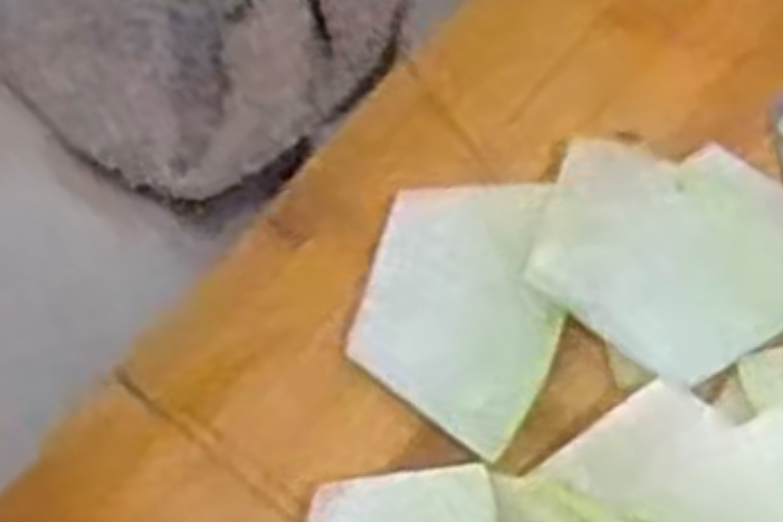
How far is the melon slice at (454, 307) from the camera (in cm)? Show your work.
Edge pixels: (488, 185), (490, 463)
True size: about 7.2 cm
Apparent size = sqrt((490 - 488)^2 + (463 - 185)^2) = 278 px
Focal length: about 1600 px
Distance = focal length * true size / apparent size = 1600 * 7.2 / 278 = 41.4 cm
